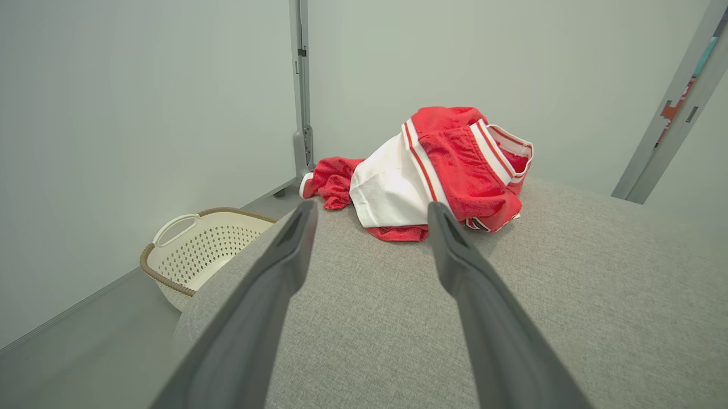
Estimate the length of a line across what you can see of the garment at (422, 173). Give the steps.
Physical size ~ 32.9 cm
Edge pixels: (301, 188), (531, 161)
Size in pixels = sqrt((531 - 301)**2 + (188 - 161)**2) = 232 px
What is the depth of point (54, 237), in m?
0.448
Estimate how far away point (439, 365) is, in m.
0.205
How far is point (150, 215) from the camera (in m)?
0.587
